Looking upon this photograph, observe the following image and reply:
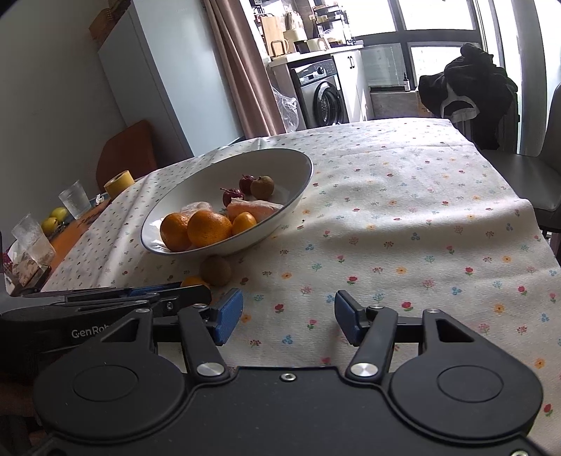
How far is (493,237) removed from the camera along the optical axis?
0.16m

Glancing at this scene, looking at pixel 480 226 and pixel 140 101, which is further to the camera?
pixel 140 101

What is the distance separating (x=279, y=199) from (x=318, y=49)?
1910mm

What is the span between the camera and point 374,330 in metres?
0.08

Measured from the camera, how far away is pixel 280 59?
1342mm

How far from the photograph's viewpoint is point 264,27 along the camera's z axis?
4.168 ft

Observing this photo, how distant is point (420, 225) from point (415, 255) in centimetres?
2.9

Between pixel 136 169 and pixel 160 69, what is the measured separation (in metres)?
0.47

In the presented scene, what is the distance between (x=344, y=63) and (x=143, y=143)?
5.849 feet

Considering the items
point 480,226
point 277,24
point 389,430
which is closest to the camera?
point 389,430

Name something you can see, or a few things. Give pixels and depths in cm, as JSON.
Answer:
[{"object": "yellow tape roll", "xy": [119, 184], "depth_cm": 54.1}]

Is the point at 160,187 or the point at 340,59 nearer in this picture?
the point at 160,187

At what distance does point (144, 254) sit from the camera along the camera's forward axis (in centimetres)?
29.3

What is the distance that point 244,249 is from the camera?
0.24m

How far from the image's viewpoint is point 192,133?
1.01 metres

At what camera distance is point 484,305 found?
12.7 centimetres

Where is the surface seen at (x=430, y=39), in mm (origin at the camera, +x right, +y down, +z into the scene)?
(1347, -1811, 1680)

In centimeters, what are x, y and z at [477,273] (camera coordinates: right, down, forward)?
(13.4, 3.0, 14.7)
